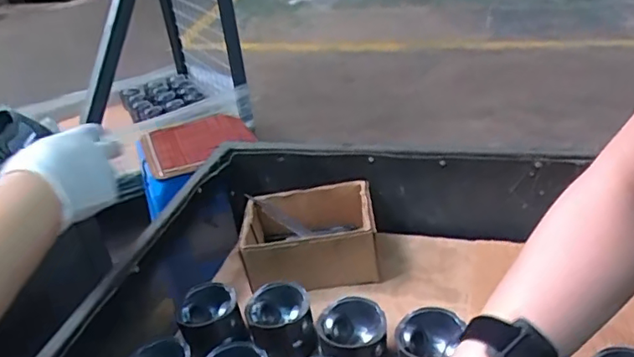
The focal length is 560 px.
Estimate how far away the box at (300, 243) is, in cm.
88.5
